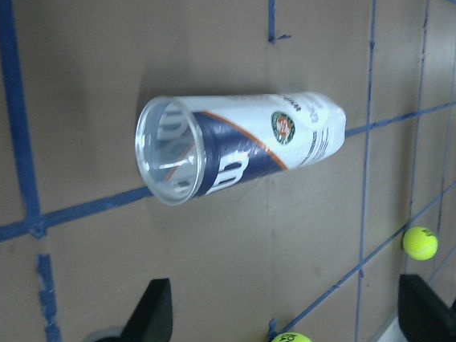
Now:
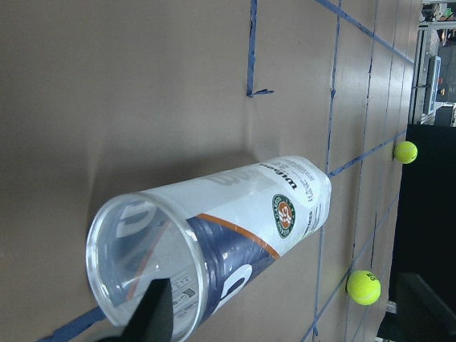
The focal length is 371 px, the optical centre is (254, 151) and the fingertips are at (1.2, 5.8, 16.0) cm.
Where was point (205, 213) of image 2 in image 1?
[207, 111]
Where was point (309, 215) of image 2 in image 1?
[313, 134]
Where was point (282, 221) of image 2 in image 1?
[280, 130]
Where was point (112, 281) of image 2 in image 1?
[153, 163]
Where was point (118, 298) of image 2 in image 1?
[157, 176]
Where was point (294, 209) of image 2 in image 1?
[294, 124]
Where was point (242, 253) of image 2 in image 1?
[237, 144]
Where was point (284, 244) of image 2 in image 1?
[284, 151]
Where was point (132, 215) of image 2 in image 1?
[168, 124]
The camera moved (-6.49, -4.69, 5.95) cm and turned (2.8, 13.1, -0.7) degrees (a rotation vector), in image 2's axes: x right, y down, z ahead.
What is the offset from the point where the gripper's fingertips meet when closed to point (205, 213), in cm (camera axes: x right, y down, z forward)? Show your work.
Same point in image 1: (207, 111)
Lens distortion: small
Corrected for the turn = (207, 111) rotated by (-2.8, -13.1, 0.7) degrees = (117, 126)
Shift in x = 117 - 205 = -88 px
Pixels from centre = 117 - 254 = -137 px
Depth = (focal length * move right - pixels from centre * move ahead) / shift = (371 * (-6.49) - (-137) * 5.95) / (-88) = (-2407.79 - (-815.15)) / (-88) = -1592.64 / (-88) = 18.1 cm
Right of the camera = (x - centre x) * depth / focal length = (205 - 254) * 18.1 / 371 = -2.4 cm
Down from the camera = (y - centre y) * depth / focal length = (213 - 151) * 18.1 / 371 = 3.0 cm
From the fingertips = (right, down, depth) - fingertips = (-2.4, 3.0, 18.1) - (1.2, 5.8, 16.0) = (-3.6, -2.8, 2.1) cm
If I closed now, would that point be between the fingertips? no
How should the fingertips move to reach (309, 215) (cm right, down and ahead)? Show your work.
Same point in image 1: (313, 134)
Lens distortion: small
Corrected for the turn = (313, 134) rotated by (-2.8, -13.1, 0.7) degrees = (228, 152)
Shift in x = 228 - 309 = -81 px
Pixels from centre = 228 - 254 = -26 px
Depth = (focal length * move right - pixels from centre * move ahead) / shift = (371 * (-6.49) - (-26) * 5.95) / (-81) = (-2407.79 - (-154.7)) / (-81) = -2253.09 / (-81) = 27.8 cm
Right of the camera = (x - centre x) * depth / focal length = (309 - 254) * 27.8 / 371 = 4.1 cm
Down from the camera = (y - centre y) * depth / focal length = (215 - 151) * 27.8 / 371 = 4.8 cm
From the fingertips = (right, down, depth) - fingertips = (4.1, 4.8, 27.8) - (1.2, 5.8, 16.0) = (2.9, -1.0, 11.8) cm
If I closed now, would that point be between the fingertips? no
